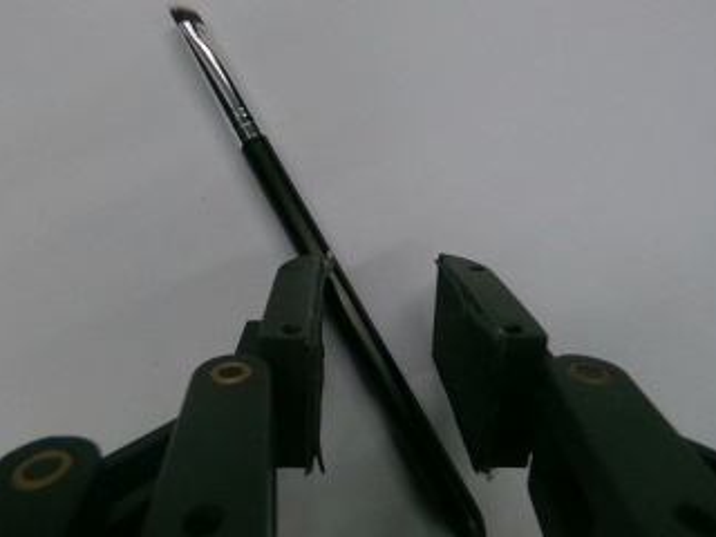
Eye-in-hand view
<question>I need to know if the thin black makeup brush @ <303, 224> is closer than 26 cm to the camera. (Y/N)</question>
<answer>Y</answer>
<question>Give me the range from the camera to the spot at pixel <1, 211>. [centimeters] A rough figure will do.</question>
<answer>~12 cm</answer>
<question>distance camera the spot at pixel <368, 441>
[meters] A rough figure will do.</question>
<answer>~0.10 m</answer>
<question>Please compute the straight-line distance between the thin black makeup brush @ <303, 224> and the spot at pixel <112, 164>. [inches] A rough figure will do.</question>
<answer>~2 in</answer>
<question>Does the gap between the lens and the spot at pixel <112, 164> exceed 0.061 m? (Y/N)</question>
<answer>Y</answer>
